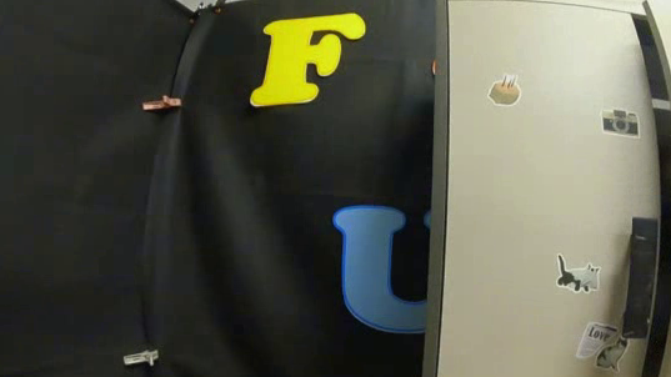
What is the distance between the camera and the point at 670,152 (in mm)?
347

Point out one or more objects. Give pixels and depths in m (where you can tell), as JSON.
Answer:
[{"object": "booth wall", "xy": [6, 227]}, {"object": "shoe cabinet", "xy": [544, 227], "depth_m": 0.390}]

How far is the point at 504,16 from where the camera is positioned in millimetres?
452

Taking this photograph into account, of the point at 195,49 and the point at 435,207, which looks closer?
the point at 435,207

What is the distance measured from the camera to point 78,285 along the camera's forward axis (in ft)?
2.365

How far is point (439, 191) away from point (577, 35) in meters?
0.303

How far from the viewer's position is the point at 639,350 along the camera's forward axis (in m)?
0.318

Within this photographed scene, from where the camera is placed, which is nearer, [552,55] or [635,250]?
[635,250]

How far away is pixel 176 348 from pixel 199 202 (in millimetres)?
423

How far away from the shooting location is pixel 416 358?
30.64 inches

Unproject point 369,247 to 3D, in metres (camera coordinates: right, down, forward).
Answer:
(0.072, 0.144, 0.847)

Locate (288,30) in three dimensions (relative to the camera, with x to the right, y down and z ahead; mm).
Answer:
(-138, -490, 1007)

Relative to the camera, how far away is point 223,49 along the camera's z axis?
3.409 feet

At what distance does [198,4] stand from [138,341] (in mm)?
1124

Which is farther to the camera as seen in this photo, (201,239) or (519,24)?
(201,239)

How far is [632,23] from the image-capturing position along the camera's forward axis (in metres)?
0.390

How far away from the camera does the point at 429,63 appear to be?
0.891m

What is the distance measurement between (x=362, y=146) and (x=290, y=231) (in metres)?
0.270
